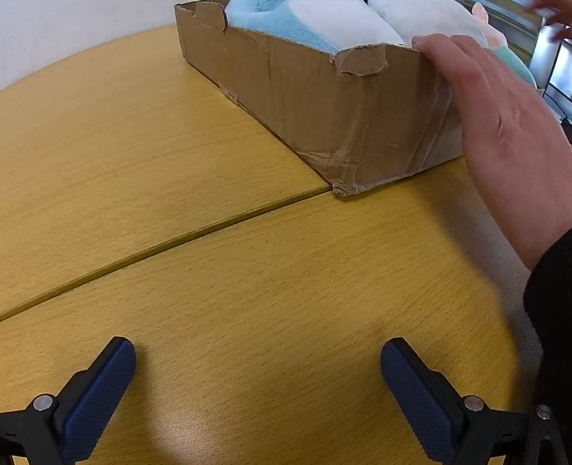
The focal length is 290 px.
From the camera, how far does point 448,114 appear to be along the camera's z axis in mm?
165

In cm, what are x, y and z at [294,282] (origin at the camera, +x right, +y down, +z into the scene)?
(0.4, 2.3, 13.6)

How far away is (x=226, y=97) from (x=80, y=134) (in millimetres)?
149

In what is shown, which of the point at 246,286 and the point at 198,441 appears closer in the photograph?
the point at 198,441

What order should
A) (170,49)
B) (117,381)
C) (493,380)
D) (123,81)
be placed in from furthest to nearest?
(170,49), (123,81), (493,380), (117,381)

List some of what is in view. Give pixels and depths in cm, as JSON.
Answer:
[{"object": "brown cardboard box", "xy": [311, 87], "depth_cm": 14.4}]

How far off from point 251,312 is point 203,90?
0.814 feet

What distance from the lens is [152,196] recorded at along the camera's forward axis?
0.547 ft

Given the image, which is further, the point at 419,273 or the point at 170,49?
the point at 170,49

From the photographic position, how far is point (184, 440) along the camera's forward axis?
0.086 metres

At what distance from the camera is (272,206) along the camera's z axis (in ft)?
0.552

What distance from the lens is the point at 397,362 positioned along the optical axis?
9.4 cm

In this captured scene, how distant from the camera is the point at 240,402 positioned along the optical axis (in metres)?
0.099

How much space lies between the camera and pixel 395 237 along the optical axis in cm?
16.0

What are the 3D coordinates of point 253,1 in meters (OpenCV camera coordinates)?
(-0.021, -0.192, 0.185)

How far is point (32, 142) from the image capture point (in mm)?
218

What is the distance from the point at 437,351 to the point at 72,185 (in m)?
0.252

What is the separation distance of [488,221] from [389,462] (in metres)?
0.174
